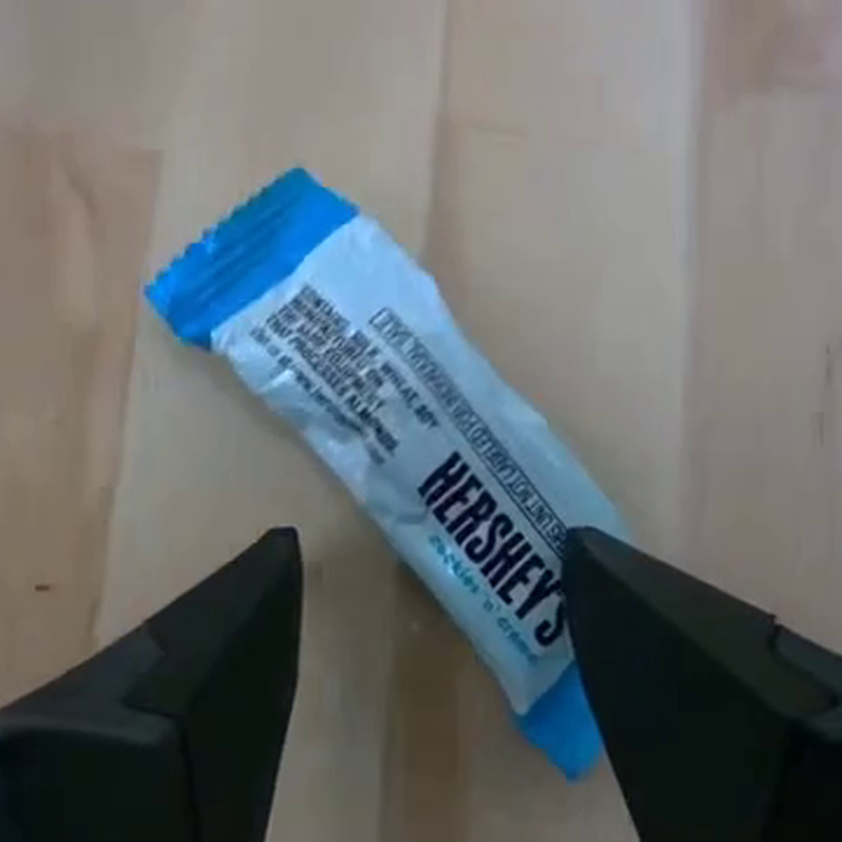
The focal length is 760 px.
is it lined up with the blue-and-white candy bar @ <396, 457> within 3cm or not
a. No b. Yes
b.
